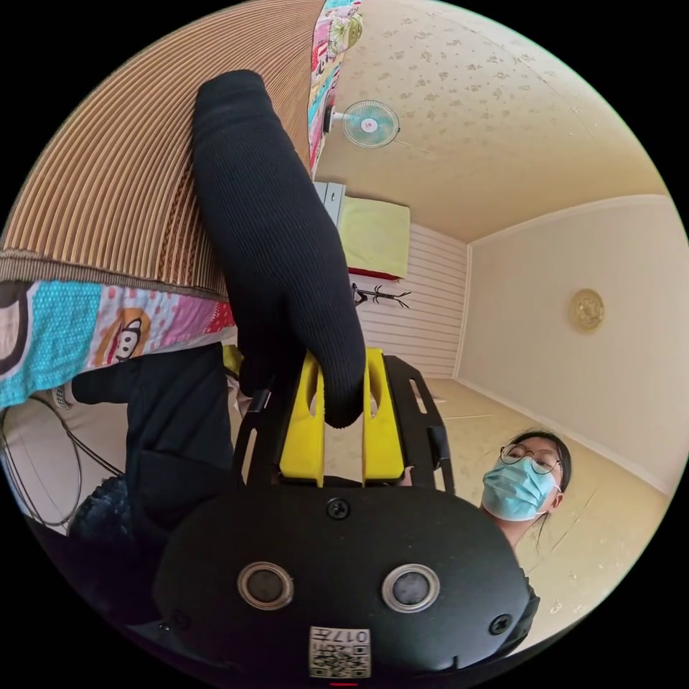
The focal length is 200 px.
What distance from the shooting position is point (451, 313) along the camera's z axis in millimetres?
2966

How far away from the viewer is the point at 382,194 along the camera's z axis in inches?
82.08

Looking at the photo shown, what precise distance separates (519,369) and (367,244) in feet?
7.99

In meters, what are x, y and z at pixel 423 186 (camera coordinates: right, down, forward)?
(0.879, -1.907, 1.785)

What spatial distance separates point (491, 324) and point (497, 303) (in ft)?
0.99

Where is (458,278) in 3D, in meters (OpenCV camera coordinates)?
(1.817, -1.193, 2.903)

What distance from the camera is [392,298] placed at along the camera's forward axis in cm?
270.7

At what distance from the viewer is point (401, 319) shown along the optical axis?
2.86m

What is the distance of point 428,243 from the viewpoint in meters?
2.73

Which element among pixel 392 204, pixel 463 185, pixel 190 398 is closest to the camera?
pixel 190 398

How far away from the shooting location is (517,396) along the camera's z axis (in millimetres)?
1921

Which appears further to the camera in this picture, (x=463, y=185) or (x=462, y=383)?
(x=462, y=383)

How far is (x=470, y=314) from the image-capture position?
9.488ft

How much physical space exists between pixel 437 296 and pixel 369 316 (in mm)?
1137

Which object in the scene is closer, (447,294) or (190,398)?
(190,398)

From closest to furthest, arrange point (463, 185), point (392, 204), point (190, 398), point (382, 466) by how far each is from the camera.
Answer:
point (382, 466) < point (190, 398) < point (463, 185) < point (392, 204)

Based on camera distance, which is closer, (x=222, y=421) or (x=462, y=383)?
(x=222, y=421)

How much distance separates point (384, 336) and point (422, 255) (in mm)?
1391

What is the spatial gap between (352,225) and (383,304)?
1140 millimetres

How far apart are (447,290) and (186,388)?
3370 mm

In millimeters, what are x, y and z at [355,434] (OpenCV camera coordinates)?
(58, 571, 1332)

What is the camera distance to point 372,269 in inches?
93.30

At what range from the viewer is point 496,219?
6.301ft
